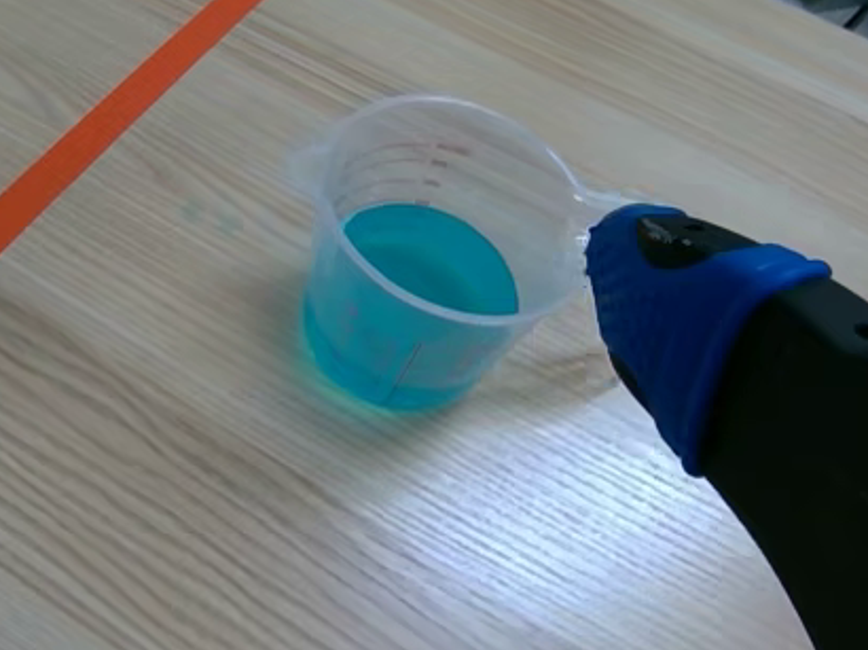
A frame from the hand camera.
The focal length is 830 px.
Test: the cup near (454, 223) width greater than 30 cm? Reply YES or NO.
NO
